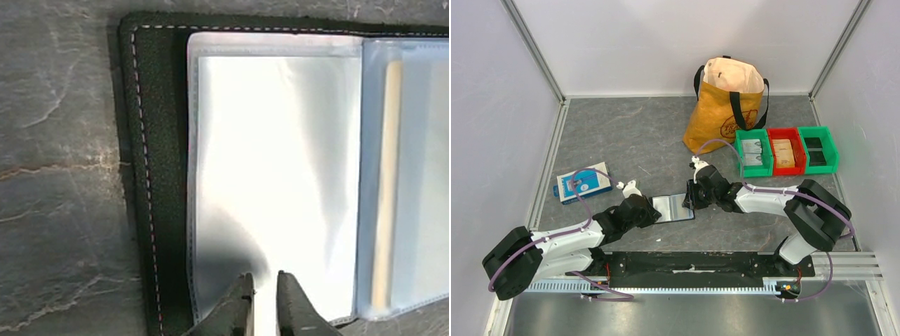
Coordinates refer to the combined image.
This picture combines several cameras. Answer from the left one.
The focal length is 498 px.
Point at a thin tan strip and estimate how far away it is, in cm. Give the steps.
Position in the image: (388, 185)
Edges: (379, 311), (395, 60)
Apparent span = sqrt((395 - 379)^2 + (311 - 60)^2) = 252 px
Actual span ≈ 8.5 cm
Depth = focal length * actual span / apparent span = 498 * 8.5 / 252 = 16.8 cm
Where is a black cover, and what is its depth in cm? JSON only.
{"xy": [151, 172], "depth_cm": 12.7}
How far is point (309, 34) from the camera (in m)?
0.142
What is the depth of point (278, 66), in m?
0.138
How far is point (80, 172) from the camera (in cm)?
12.1
